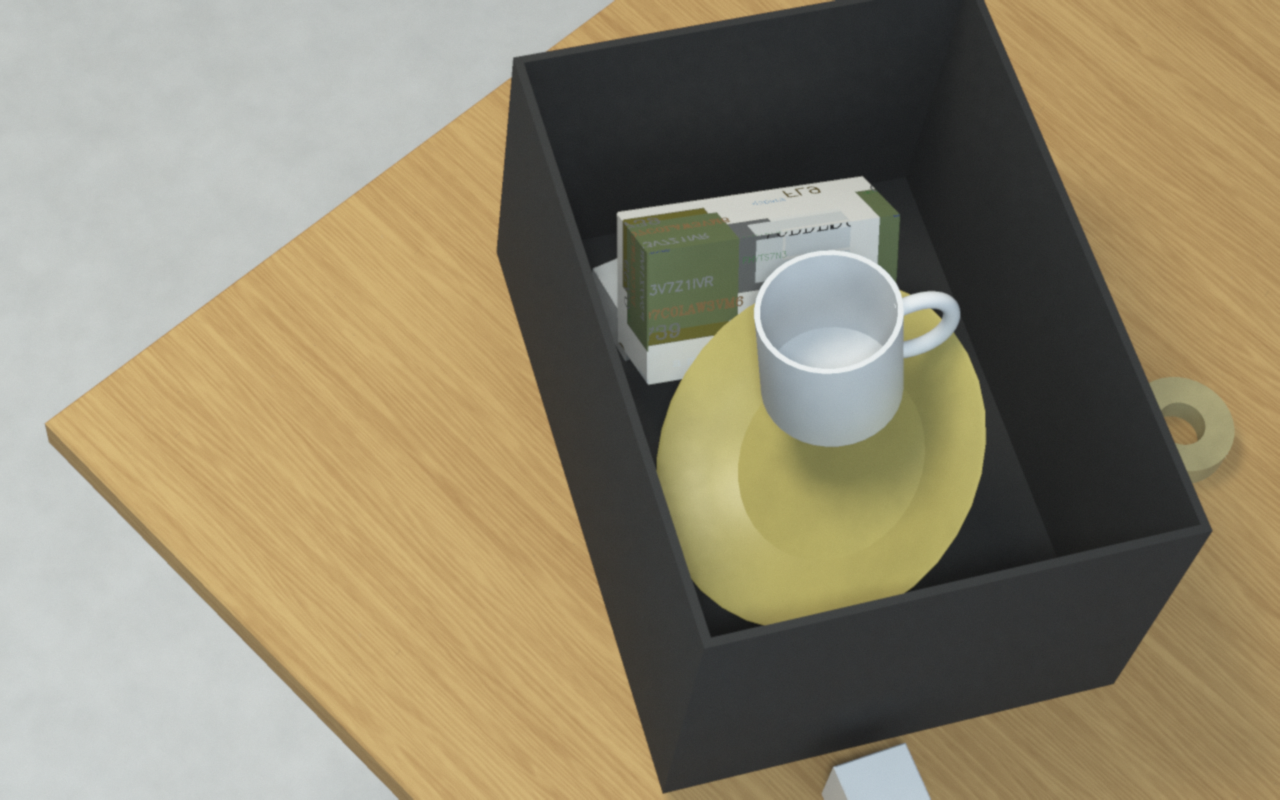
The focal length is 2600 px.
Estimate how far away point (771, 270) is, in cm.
163.2
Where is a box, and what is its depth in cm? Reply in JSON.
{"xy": [730, 260], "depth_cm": 161.9}
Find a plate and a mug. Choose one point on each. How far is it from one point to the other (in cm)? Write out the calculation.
Plate: at (812, 502), depth: about 159.6 cm
Mug: at (835, 333), depth: about 159.1 cm
Offset across the image: about 10.5 cm
Depth offset = 159.6 - 159.1 = 0.5 cm
Straight-line distance = sqrt(offset across the image^2 + depth offset^2) = sqrt(10.5^2 + 0.5^2) = 10.5 cm
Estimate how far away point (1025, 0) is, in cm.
191.2
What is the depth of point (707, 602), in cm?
164.6
